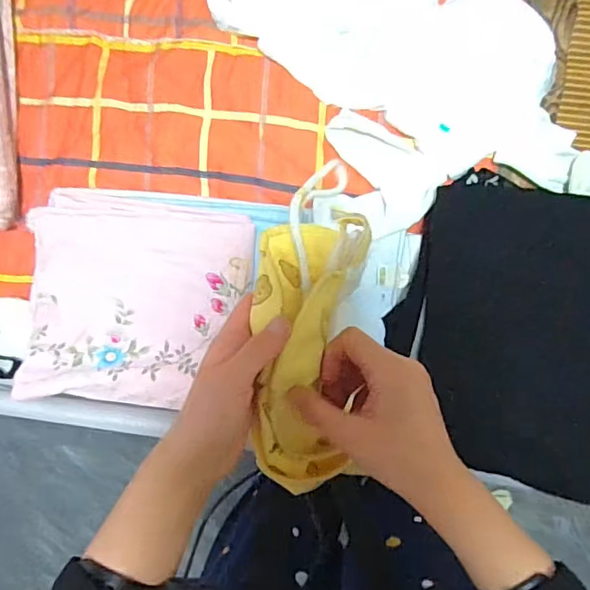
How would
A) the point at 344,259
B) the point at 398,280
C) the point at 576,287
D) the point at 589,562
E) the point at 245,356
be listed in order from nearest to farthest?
1. the point at 245,356
2. the point at 344,259
3. the point at 576,287
4. the point at 398,280
5. the point at 589,562

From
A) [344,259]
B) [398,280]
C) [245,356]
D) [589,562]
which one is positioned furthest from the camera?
[589,562]

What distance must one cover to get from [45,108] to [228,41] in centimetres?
25.8

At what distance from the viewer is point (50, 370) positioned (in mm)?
654

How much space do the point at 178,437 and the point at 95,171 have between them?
19.02 inches

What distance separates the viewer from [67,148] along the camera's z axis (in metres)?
0.708

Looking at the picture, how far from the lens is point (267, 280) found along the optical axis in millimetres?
364

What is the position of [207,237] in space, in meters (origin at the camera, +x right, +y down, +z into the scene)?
(-0.107, -0.070, 0.651)

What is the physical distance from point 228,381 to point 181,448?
0.049 metres

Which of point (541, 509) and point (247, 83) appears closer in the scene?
point (247, 83)

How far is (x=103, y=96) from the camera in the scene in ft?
2.264

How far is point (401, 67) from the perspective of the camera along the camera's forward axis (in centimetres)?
63.7

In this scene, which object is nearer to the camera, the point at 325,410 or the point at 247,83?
the point at 325,410

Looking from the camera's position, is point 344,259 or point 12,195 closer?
point 344,259

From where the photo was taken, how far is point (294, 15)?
2.110 feet

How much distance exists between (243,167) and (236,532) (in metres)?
0.434

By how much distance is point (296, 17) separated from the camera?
0.643 meters

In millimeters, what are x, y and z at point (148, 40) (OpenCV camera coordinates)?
(-187, -325, 681)

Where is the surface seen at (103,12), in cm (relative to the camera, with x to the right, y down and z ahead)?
(-24.8, -36.6, 69.1)

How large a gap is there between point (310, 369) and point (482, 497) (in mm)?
131

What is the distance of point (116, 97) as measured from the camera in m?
0.687

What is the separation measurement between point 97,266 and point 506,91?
1.745 feet

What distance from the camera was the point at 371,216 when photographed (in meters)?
0.651
